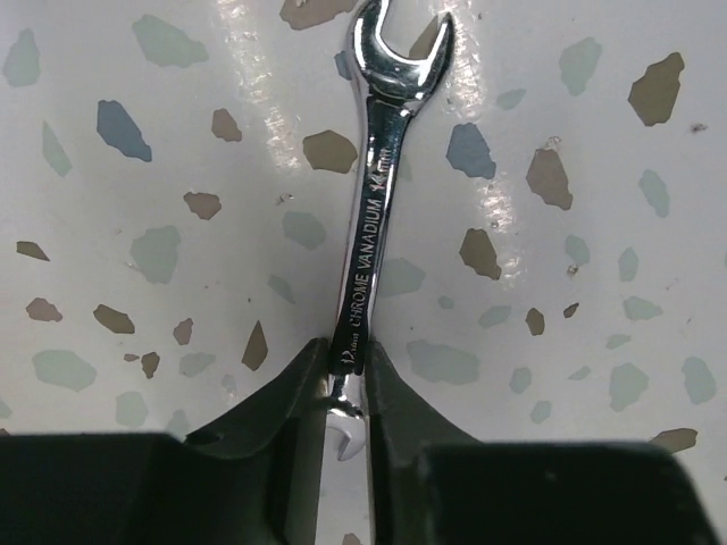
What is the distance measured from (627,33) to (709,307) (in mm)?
94

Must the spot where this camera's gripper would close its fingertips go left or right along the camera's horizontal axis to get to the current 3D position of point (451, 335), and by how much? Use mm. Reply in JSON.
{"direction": "right", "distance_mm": 36}

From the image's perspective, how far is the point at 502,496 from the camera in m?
0.031

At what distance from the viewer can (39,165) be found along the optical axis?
13.0cm

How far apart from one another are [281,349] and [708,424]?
0.162 meters

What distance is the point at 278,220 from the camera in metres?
0.137

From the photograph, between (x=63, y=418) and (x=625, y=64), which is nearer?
(x=625, y=64)

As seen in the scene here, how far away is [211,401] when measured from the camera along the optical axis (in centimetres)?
15.7

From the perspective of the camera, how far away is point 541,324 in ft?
0.494

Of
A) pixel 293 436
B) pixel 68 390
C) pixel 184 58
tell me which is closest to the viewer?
pixel 293 436

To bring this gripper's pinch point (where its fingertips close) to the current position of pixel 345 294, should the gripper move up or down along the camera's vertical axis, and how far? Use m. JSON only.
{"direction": "up", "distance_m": 0.018}

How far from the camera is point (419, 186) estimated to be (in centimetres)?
13.5

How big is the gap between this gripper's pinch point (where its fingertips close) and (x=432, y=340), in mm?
29

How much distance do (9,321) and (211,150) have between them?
9.1cm

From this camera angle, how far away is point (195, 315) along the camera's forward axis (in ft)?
0.480

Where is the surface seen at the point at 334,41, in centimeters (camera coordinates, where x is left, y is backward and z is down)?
(1.0, -12.2, -6.5)

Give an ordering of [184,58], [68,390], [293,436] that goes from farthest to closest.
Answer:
[68,390] > [184,58] > [293,436]

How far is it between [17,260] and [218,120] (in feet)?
0.262

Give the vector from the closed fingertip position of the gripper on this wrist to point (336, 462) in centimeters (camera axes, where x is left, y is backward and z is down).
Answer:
(0.5, -1.8, 4.6)

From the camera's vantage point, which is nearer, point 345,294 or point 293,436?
point 293,436

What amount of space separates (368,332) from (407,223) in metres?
0.038

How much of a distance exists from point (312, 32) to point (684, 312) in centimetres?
15.0

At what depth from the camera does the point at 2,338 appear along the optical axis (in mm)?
147

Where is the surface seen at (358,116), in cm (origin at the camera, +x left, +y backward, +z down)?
(0.4, -12.8, -4.6)

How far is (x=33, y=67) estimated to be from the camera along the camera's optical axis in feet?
0.401

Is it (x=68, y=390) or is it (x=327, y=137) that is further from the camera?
(x=68, y=390)

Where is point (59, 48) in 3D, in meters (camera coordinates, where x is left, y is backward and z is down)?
(0.086, -0.121, -0.063)
